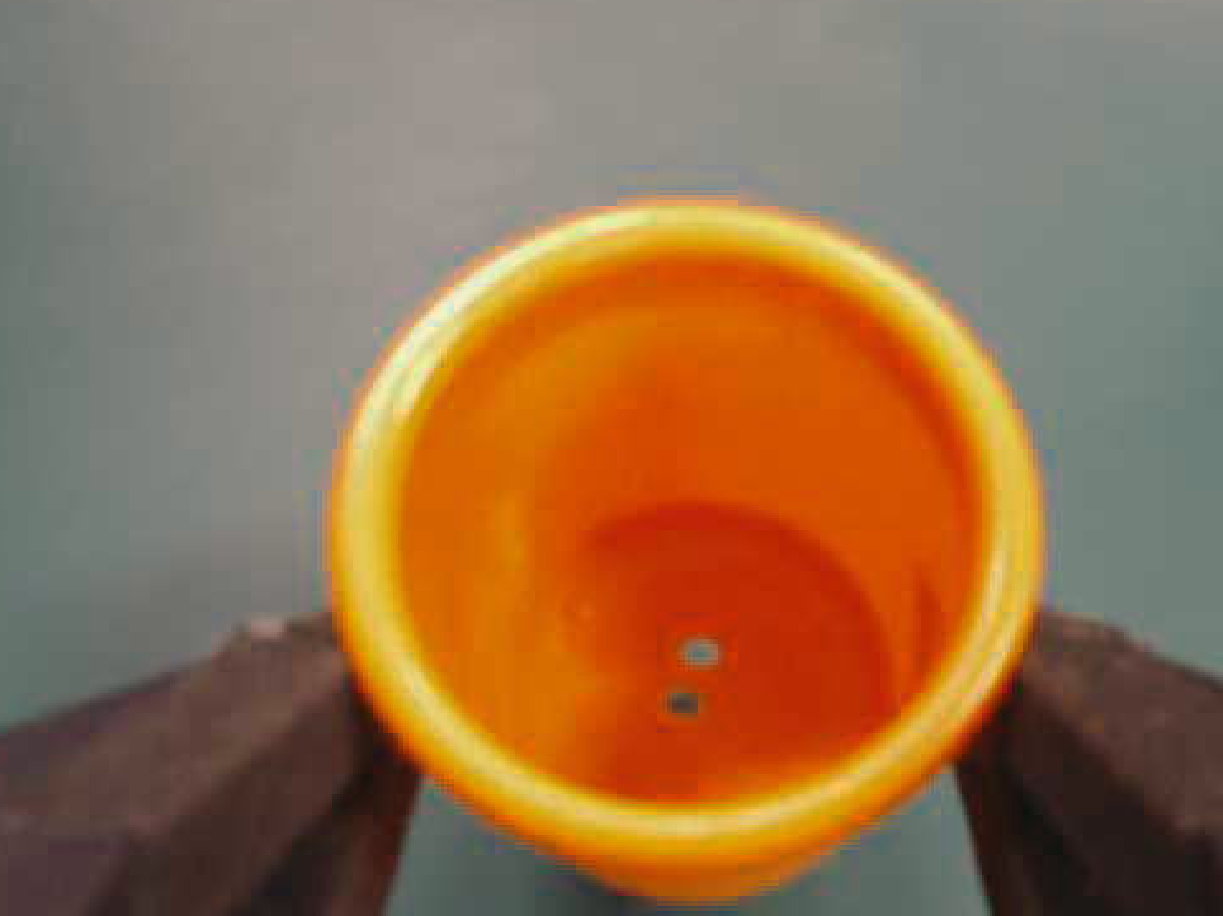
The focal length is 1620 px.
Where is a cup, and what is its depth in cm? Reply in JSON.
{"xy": [688, 496], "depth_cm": 16.2}
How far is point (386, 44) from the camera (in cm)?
23.5
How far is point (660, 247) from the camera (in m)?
0.134
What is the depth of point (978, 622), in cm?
12.0
